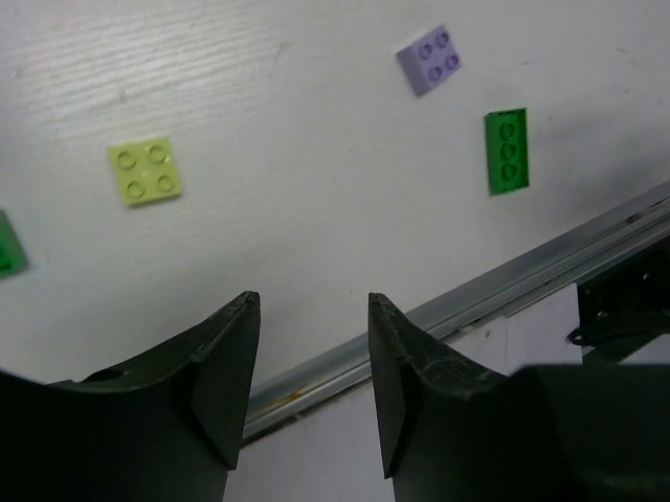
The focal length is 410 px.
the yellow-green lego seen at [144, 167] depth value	222 mm
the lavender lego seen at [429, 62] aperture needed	37 mm
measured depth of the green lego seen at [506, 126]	322 mm
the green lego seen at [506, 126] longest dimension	63 mm
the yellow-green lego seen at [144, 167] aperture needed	31 mm
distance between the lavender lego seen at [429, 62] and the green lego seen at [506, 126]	89 mm
